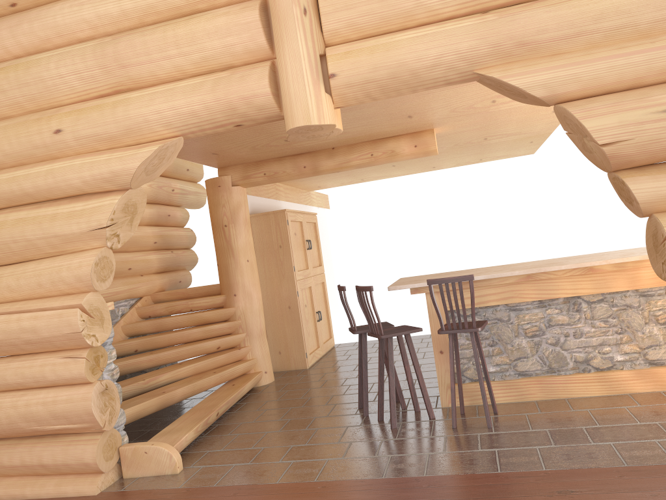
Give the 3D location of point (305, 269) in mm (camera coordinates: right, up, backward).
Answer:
(-446, -310, -9312)

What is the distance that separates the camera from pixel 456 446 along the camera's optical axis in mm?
4607

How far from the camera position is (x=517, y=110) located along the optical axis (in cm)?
689

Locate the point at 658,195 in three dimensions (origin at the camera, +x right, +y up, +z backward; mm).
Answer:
(2130, 355, -3774)

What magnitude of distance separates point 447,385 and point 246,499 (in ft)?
7.79

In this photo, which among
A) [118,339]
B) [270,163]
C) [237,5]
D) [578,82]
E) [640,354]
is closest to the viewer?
[578,82]

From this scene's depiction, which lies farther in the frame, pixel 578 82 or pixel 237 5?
pixel 237 5

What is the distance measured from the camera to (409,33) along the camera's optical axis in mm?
4069

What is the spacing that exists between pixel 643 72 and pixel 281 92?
8.00 feet

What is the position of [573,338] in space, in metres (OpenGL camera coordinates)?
(2.29, -0.84, -5.49)

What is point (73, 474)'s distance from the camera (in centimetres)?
482

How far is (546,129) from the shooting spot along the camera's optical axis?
28.4ft

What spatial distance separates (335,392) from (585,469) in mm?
3475

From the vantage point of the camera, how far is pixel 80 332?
15.3 ft

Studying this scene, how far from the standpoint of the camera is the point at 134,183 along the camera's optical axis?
4678 mm

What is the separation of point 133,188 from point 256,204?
4448 mm

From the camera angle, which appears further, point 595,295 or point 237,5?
point 595,295

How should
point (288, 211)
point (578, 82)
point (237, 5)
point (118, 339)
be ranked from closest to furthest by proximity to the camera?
point (578, 82) < point (237, 5) < point (118, 339) < point (288, 211)

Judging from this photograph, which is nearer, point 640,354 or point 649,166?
point 649,166

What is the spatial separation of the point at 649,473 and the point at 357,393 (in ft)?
11.6

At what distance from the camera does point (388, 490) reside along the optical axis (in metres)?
3.96

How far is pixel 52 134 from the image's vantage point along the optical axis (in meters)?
4.68

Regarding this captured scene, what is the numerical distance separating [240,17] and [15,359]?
11.1ft
